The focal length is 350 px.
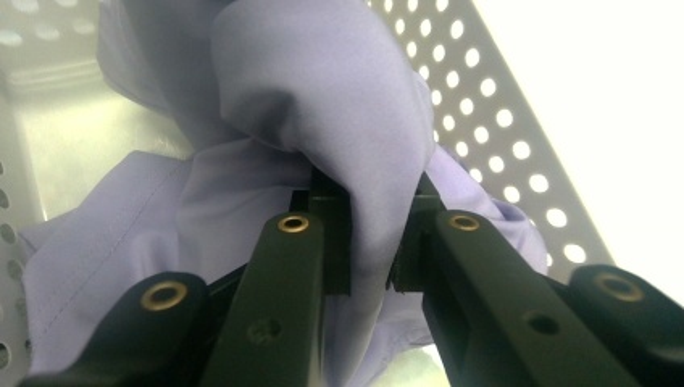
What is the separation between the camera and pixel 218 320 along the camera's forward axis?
66 mm

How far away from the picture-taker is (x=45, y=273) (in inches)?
5.05

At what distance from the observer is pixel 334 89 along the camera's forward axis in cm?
8.2

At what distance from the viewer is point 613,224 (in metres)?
0.229

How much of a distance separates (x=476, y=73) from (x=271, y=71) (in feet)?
0.340

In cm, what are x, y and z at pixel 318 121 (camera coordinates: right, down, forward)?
(-0.6, -1.7, 8.2)

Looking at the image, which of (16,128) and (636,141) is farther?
(636,141)

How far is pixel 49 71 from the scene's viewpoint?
175 mm

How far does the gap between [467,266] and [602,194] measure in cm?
22.6

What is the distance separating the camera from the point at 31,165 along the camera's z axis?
6.49 inches

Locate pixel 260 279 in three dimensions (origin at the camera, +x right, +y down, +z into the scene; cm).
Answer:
(-1.5, 1.5, 6.3)

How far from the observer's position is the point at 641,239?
23.0 centimetres

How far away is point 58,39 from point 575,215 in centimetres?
23.9

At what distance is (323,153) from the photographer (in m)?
0.083

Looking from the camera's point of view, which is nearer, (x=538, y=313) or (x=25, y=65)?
(x=538, y=313)

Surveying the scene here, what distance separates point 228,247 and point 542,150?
12.5 cm

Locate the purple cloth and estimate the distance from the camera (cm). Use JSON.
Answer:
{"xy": [323, 105], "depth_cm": 8.1}

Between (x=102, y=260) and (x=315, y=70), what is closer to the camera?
(x=315, y=70)
